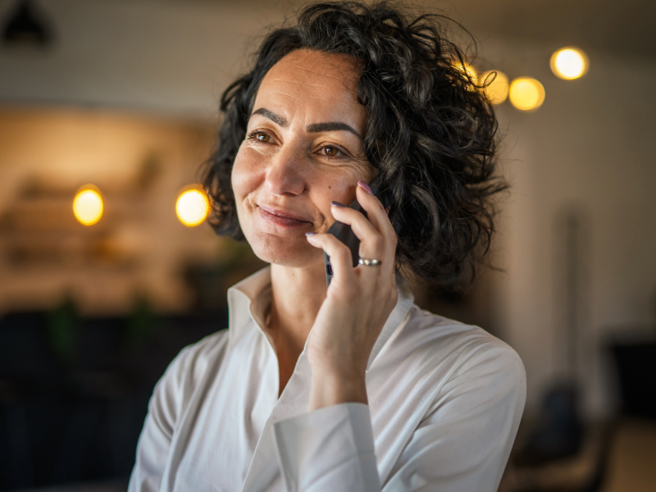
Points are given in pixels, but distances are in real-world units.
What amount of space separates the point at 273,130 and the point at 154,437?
77cm

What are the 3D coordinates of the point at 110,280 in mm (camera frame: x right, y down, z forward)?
(-1944, 311, 4927)

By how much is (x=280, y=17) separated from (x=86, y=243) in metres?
2.68

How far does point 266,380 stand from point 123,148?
426cm

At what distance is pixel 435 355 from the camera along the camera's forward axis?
1.06 m

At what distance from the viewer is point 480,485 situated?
0.93 meters

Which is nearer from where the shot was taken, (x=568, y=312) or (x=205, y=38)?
(x=205, y=38)

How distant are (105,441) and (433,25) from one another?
4136 mm

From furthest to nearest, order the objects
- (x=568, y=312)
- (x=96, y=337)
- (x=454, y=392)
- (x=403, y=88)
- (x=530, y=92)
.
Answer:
(x=568, y=312) → (x=96, y=337) → (x=530, y=92) → (x=403, y=88) → (x=454, y=392)

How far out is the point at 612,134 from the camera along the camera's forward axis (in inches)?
246

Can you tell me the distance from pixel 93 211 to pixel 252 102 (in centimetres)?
284

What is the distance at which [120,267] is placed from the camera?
4977 mm

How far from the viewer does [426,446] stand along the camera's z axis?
3.03 ft

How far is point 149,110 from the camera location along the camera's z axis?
477 cm

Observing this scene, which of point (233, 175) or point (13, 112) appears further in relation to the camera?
point (13, 112)

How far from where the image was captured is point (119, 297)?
16.2ft

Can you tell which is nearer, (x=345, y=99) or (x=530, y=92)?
(x=345, y=99)

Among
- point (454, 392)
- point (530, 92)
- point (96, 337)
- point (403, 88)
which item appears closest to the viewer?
point (454, 392)

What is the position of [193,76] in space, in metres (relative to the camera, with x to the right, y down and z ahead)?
(-1.17, -1.48, 4.81)

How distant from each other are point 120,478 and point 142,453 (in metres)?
3.46

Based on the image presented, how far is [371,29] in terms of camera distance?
1.19m

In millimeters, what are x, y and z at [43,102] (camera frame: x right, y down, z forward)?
(-2313, -1165, 4497)

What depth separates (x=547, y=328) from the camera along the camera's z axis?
594 centimetres
